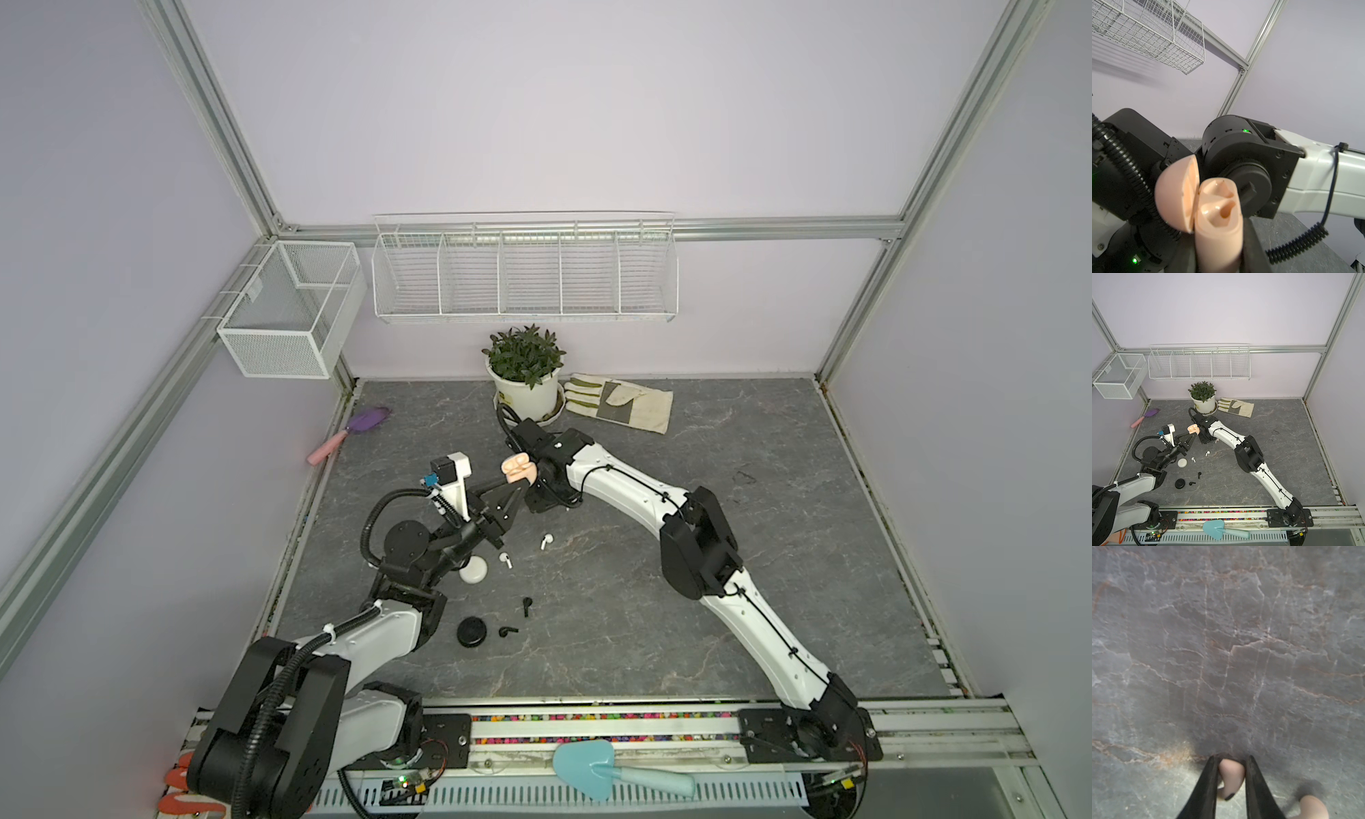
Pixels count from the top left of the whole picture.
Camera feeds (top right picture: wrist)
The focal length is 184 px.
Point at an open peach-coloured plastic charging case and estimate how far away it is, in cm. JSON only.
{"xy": [1215, 214], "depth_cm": 7.6}
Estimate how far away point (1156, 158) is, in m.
0.132
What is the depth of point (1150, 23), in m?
0.479
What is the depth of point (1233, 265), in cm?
7.1
